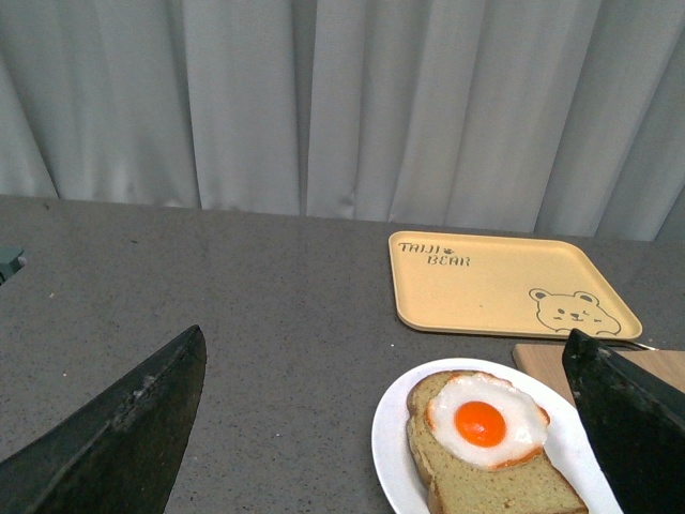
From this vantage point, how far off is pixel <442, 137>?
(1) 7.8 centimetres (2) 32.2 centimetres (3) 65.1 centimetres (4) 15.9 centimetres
(3)

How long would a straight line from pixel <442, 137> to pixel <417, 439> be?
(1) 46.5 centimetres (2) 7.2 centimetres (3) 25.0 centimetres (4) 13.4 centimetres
(1)

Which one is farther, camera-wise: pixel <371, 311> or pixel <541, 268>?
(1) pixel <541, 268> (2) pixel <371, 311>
(1)

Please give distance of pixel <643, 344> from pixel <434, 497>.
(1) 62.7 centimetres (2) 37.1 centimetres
(2)

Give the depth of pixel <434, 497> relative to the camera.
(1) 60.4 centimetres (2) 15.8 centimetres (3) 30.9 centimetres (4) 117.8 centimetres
(3)

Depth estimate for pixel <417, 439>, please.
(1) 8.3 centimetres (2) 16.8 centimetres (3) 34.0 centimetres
(3)

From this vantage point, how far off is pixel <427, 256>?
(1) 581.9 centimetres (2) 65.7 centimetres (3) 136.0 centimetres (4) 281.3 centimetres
(2)

